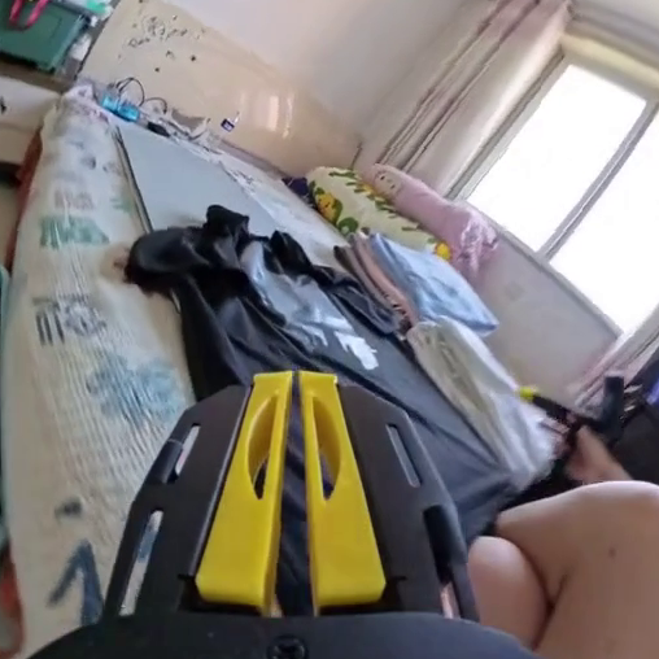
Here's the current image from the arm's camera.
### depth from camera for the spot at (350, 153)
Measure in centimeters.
About 310.6 cm.

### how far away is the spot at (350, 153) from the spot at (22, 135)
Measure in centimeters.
About 258.1 cm.

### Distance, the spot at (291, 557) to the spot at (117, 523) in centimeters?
About 11.9 cm.

